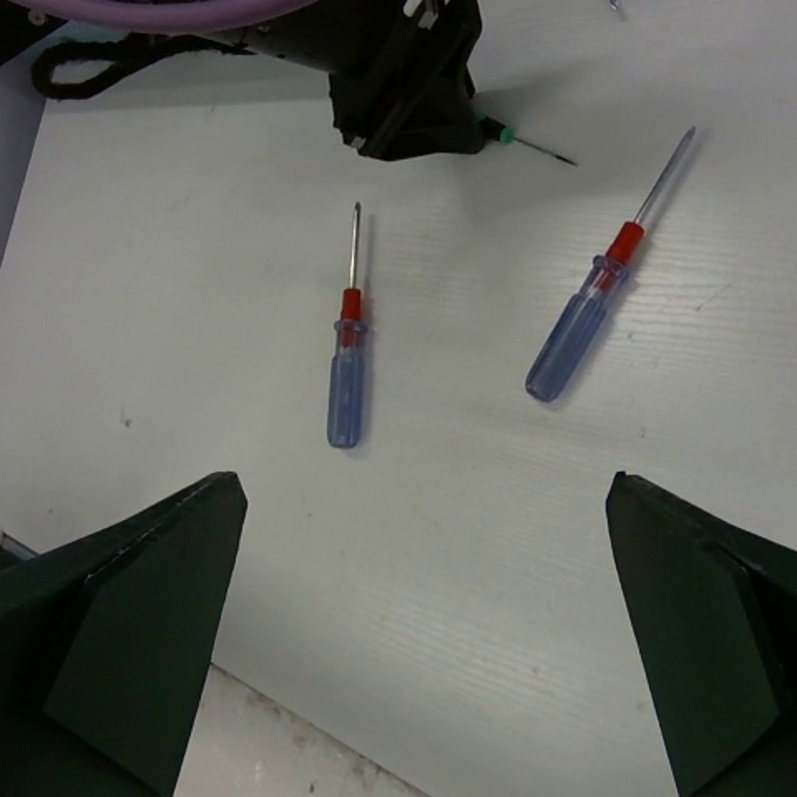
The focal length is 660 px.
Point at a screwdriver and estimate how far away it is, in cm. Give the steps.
Location: (580, 322)
Opposite edges: (536, 398), (689, 130)
Apparent size = sqrt((689 - 536)^2 + (398 - 130)^2) = 309 px
Actual size ≈ 15.9 cm
Depth = focal length * actual size / apparent size = 660 * 15.9 / 309 = 34.0 cm
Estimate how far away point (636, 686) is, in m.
0.31
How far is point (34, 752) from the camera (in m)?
0.07
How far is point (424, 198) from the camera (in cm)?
42.0
